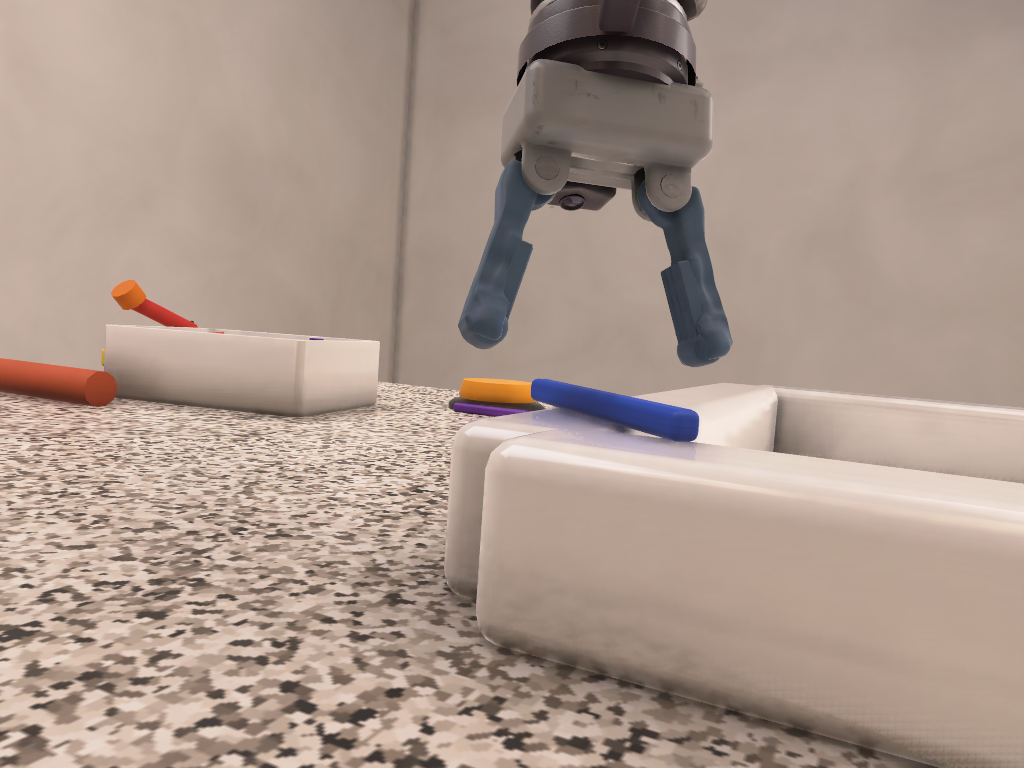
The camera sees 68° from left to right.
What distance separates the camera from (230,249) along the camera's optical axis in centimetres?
217.3

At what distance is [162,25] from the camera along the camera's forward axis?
75.28 inches

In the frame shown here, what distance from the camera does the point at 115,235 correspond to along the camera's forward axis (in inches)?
72.84

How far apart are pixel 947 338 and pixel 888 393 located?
213 millimetres

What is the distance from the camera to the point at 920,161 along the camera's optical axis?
212.8 cm

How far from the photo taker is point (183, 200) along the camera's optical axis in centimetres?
201.6

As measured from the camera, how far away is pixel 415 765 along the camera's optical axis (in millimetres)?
155

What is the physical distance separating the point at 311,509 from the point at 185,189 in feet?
6.307

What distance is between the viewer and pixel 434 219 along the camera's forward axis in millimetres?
2839

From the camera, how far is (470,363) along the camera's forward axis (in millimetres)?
2790

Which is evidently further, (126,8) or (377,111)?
(377,111)

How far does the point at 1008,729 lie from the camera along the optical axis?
0.158 metres

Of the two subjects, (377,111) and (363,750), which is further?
(377,111)

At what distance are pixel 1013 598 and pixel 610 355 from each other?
7.897 feet

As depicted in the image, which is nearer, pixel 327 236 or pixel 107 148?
pixel 107 148

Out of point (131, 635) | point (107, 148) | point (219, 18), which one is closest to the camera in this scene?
point (131, 635)

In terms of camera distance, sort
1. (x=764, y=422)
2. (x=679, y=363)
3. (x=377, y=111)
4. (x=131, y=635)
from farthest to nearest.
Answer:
(x=377, y=111)
(x=679, y=363)
(x=764, y=422)
(x=131, y=635)

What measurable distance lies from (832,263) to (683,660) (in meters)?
2.278

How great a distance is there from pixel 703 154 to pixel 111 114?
6.320 ft

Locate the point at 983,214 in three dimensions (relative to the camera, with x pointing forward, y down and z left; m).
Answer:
(2.065, -0.462, -1.285)

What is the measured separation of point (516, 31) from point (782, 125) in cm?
99.9

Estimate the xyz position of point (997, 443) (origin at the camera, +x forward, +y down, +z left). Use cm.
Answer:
(53.1, 4.2, -34.1)

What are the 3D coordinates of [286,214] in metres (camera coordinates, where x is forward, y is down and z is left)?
(2.358, -0.528, 0.702)
